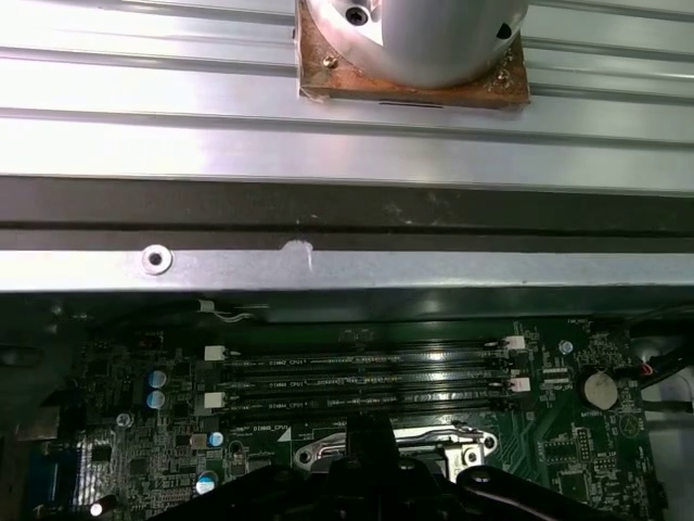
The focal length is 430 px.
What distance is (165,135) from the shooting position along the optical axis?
25.2cm

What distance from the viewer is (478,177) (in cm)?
28.0

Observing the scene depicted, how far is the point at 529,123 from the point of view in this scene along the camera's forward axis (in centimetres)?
29.6

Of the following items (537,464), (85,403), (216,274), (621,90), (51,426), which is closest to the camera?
(216,274)

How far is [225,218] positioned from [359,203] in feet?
0.08

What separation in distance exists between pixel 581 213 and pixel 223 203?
67 millimetres

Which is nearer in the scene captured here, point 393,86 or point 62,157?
point 62,157

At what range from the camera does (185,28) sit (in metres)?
0.27

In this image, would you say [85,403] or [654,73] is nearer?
[85,403]

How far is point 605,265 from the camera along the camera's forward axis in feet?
0.27

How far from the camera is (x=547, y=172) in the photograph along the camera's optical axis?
28.8 centimetres

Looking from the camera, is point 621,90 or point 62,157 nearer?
point 62,157

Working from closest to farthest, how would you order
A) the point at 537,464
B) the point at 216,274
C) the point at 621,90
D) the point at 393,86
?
the point at 216,274
the point at 537,464
the point at 393,86
the point at 621,90

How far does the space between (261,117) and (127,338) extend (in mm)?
149

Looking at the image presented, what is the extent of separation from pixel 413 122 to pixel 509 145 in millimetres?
68

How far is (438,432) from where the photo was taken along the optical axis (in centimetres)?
21.4

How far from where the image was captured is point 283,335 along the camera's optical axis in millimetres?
215

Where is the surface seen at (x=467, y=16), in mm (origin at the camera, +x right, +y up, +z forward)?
(68, 137, 235)

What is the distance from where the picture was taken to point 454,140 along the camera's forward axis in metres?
0.28

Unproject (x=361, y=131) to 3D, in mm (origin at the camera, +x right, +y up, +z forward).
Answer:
(11, 85, 274)

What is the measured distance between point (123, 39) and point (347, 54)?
0.14 m

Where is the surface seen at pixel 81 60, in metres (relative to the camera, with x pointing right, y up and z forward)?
(-0.157, 0.122, 0.254)

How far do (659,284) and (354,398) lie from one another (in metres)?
0.15
